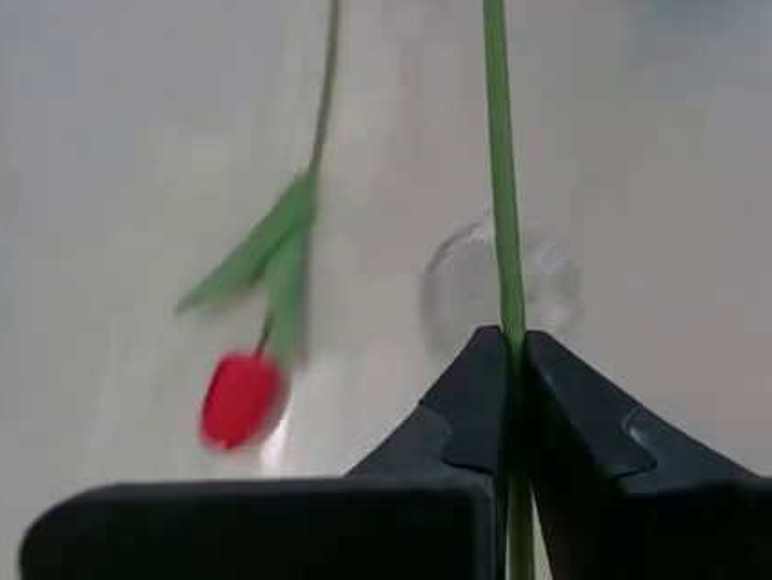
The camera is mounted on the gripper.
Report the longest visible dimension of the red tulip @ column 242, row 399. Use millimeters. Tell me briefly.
In real life, the red tulip @ column 242, row 399 is about 45 mm long.

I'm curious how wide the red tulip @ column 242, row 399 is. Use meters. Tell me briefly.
The physical width of the red tulip @ column 242, row 399 comes out to 0.031 m.

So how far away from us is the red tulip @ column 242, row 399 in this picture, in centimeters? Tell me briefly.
The red tulip @ column 242, row 399 is at a depth of 27.4 cm.

